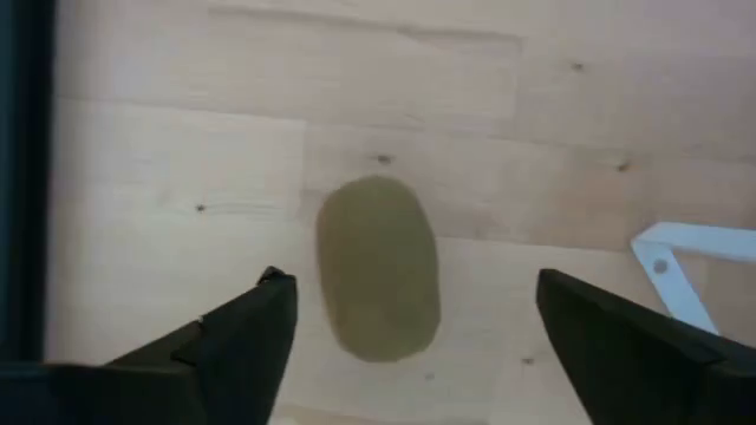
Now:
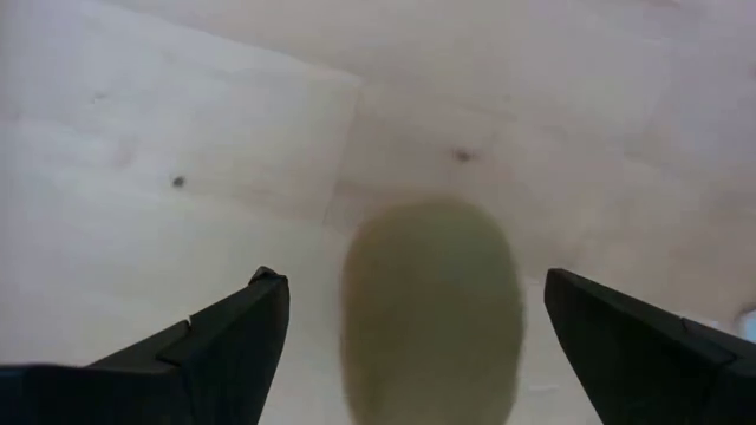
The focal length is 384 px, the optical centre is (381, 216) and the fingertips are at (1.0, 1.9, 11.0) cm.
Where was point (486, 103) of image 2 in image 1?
[391, 122]
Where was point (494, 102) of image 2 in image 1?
[397, 120]
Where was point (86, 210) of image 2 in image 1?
[142, 237]
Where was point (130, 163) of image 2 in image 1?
[166, 201]
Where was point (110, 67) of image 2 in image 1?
[148, 142]
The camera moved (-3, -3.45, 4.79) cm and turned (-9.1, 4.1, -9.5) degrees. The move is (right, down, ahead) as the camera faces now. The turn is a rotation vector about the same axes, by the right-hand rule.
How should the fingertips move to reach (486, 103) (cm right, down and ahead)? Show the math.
Match in image 1: (391, 122)
Lens distortion: small
Corrected for the turn = (391, 122) rotated by (9.1, -4.1, 9.5) degrees = (385, 55)
Parallax in x = 385 - 486 = -101 px
Pixels from centre = 385 - 381 = 4 px
Depth = (focal length * move right - pixels from centre * move ahead) / parallax = (384 * (-3) - 4 * 4.79) / (-101) = (-1152 - 19.16) / (-101) = -1171.16 / (-101) = 11.6 cm
Right of the camera = (x - centre x) * depth / focal length = (486 - 381) * 11.6 / 384 = 3.2 cm
Down from the camera = (y - centre y) * depth / focal length = (103 - 216) * 11.6 / 384 = -3.4 cm
Offset = (right, down, depth) - fingertips = (3.2, -3.4, 11.6) - (1.0, 1.9, 11.0) = (2.2, -5.3, 0.6) cm
Between the fingers? no
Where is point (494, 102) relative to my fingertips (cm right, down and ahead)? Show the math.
Match in image 1: (397, 120)
Lens distortion: small
Corrected for the turn = (397, 120) rotated by (9.1, -4.1, 9.5) degrees = (391, 54)
Parallax in x = 391 - 494 = -103 px
Pixels from centre = 391 - 381 = 10 px
Depth = (focal length * move right - pixels from centre * move ahead) / parallax = (384 * (-3) - 10 * 4.79) / (-103) = (-1152 - 47.9) / (-103) = -1199.9 / (-103) = 11.6 cm
Right of the camera = (x - centre x) * depth / focal length = (494 - 381) * 11.6 / 384 = 3.4 cm
Down from the camera = (y - centre y) * depth / focal length = (102 - 216) * 11.6 / 384 = -3.4 cm
Offset = (right, down, depth) - fingertips = (3.4, -3.4, 11.6) - (1.0, 1.9, 11.0) = (2.4, -5.3, 0.6) cm
Between the fingers? no
